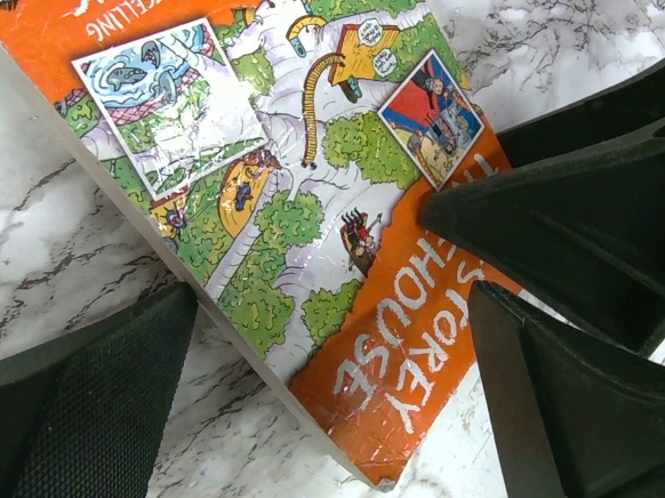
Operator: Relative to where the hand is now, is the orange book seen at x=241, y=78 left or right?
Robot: left
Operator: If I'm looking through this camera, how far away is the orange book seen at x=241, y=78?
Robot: 141 mm
